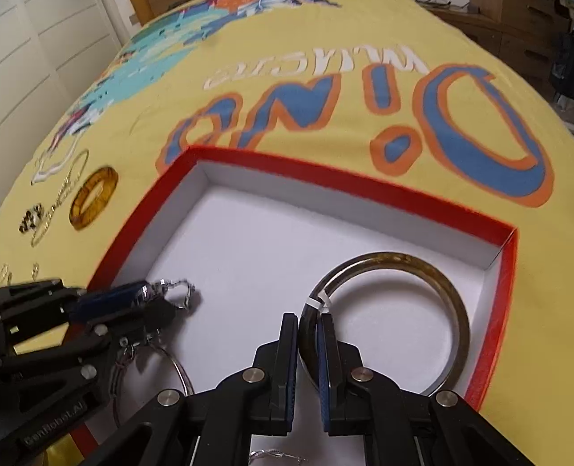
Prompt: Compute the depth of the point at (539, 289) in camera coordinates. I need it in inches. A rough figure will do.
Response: about 4 inches

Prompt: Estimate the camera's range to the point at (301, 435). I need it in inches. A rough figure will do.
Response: about 4 inches

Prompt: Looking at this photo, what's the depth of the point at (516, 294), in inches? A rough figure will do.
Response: about 4 inches

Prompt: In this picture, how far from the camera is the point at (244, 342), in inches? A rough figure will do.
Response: about 5 inches

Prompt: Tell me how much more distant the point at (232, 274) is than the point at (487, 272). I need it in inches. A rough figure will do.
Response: about 2 inches

